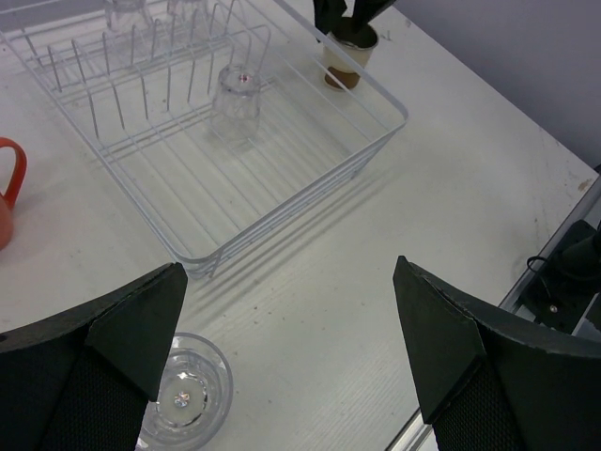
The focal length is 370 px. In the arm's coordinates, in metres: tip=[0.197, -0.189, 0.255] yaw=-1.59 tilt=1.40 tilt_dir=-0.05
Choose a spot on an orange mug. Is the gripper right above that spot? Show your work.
Orange mug: at (9, 197)
Where the gripper would land: (244, 385)
Offset right in the picture ≈ -0.247 m
Offset up in the picture ≈ 0.158 m
Picture right, in the arm's axes = (cos(yaw), sin(yaw)) = (cos(-1.59), sin(-1.59)) = (-0.019, -1.000)
Picture up, in the arm's axes = (-sin(yaw), cos(yaw)) = (1.000, -0.019)
Move = offset right * picture right + offset up * picture up = -0.247 * (-0.019, -1.000) + 0.158 * (1.000, -0.019) = (0.163, 0.244) m
Target = tip + move = (0.197, -0.189) + (0.163, 0.244) = (0.360, 0.055) m
Length of the move = sqrt(0.163^2 + 0.244^2) = 0.293 m
Lined up (within 0.02 m)? 0.293 >= 0.02, so no
